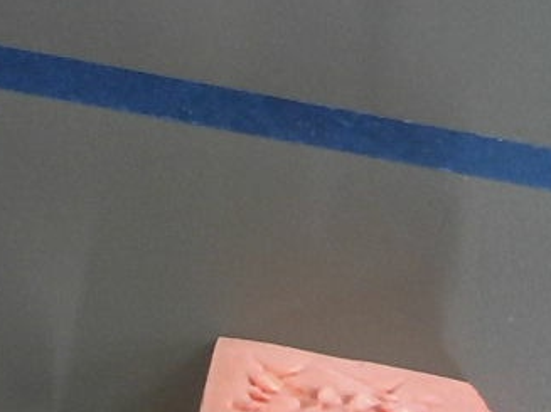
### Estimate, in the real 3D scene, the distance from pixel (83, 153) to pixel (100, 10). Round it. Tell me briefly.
Roughly 3 centimeters in a straight line.

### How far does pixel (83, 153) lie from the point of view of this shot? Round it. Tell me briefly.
I'd say 18 centimeters.

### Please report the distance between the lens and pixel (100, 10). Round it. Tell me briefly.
Estimated at 18 centimeters.

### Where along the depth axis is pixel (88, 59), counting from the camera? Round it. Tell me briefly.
18 centimeters from the camera.

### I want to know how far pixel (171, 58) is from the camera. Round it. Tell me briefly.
Approximately 18 centimeters.

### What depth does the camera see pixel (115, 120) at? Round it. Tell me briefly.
18 centimeters or so.

